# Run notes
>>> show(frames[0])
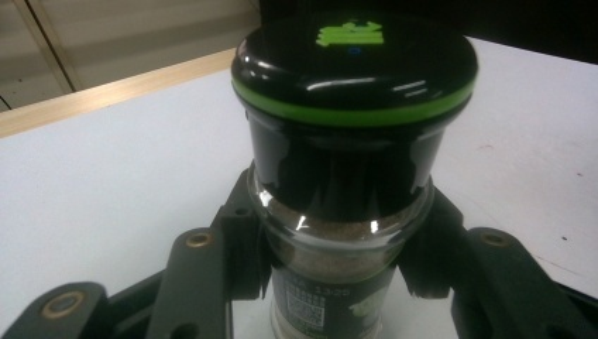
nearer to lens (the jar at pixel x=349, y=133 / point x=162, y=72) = The jar at pixel x=349, y=133.
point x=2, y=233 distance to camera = 15.6 centimetres.
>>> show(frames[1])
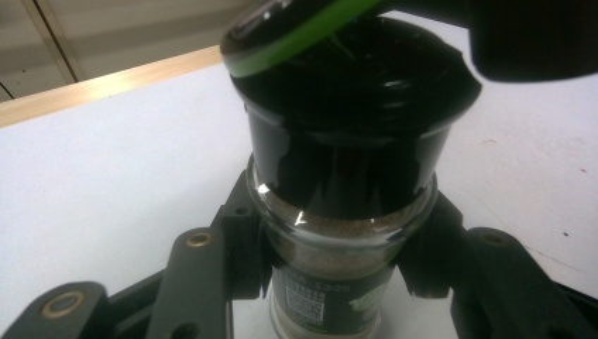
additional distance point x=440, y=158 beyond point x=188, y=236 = 12.5 centimetres.
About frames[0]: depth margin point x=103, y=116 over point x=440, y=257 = 17.5 centimetres.
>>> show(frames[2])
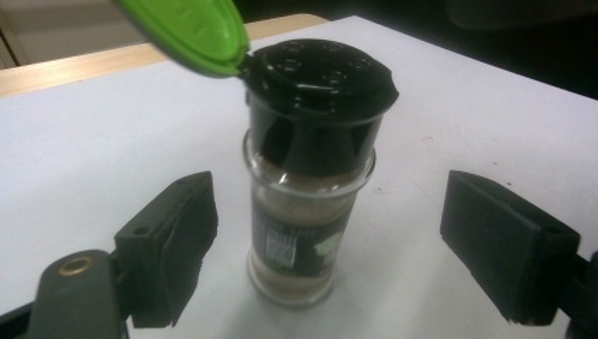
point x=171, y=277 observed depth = 6.4 centimetres.
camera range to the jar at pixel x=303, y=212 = 9.4 centimetres.
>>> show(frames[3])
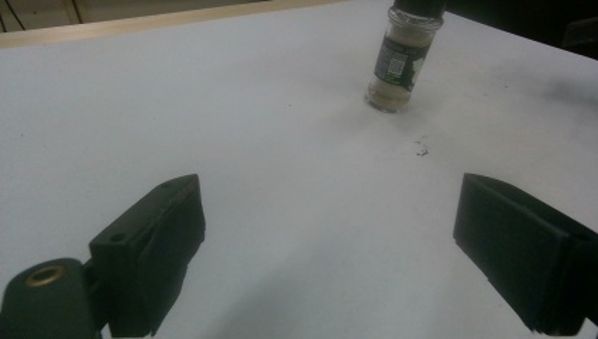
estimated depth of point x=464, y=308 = 14.9 centimetres.
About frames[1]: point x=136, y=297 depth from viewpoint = 6.4 centimetres.
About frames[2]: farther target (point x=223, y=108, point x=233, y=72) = Point x=223, y=108.
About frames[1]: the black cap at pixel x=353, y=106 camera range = 4.8 centimetres.
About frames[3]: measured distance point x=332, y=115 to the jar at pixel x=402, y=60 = 7.0 centimetres.
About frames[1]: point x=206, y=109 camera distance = 24.2 centimetres.
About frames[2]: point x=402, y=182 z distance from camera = 20.8 centimetres.
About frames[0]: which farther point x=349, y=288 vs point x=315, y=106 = Point x=349, y=288.
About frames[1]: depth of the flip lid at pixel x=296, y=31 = 4.6 centimetres.
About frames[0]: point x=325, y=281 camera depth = 6.6 centimetres.
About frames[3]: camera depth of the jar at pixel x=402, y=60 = 24.1 centimetres.
